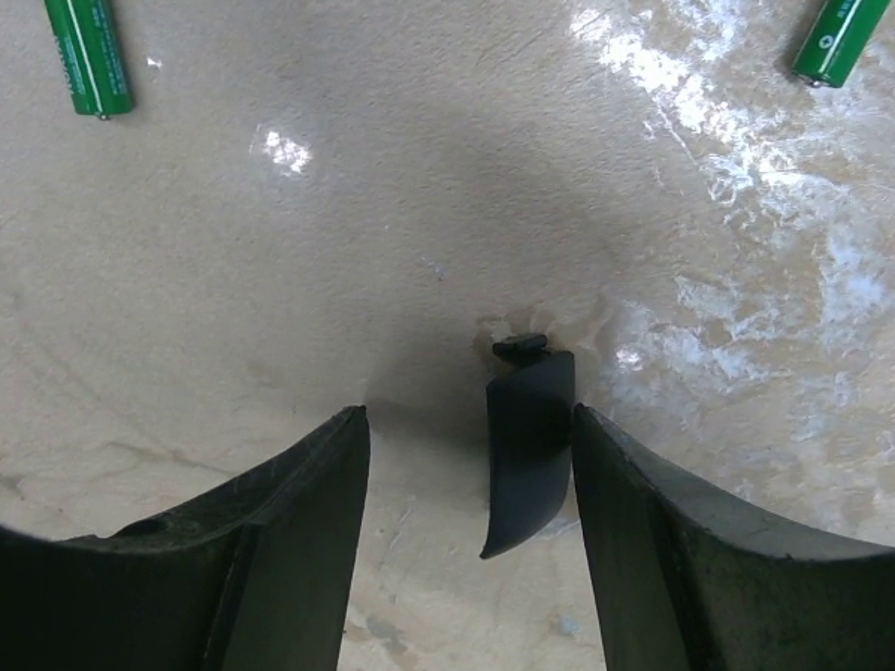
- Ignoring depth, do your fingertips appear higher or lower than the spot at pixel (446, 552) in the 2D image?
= higher
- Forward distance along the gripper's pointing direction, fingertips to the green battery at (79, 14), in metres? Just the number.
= 0.035
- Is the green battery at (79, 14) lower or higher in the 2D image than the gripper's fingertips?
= higher
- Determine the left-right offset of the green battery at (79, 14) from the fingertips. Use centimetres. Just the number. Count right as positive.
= -7.2
